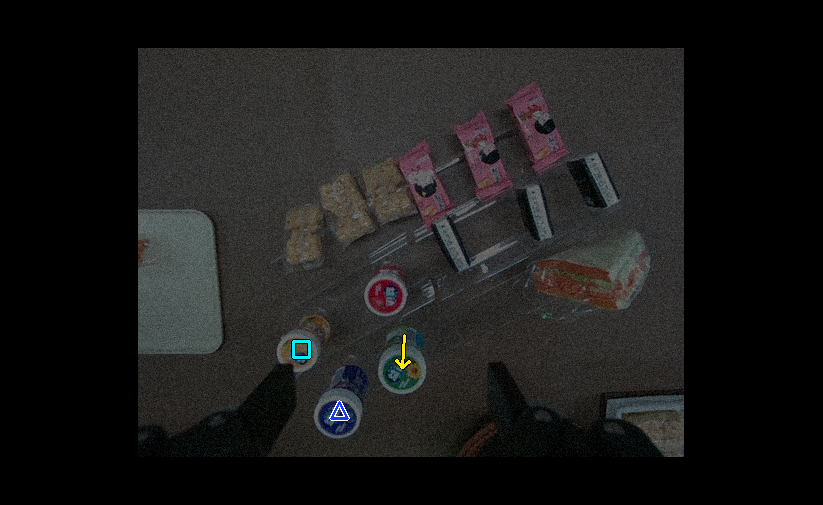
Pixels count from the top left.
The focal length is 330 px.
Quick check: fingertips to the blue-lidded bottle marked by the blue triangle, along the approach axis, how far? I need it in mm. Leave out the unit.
205

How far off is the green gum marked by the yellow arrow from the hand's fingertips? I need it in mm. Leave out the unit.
230

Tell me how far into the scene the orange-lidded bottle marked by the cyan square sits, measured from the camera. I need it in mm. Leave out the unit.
434

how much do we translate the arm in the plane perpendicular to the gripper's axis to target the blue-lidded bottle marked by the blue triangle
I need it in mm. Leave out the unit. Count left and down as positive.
[78, 157]

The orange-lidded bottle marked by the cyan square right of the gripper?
Nope

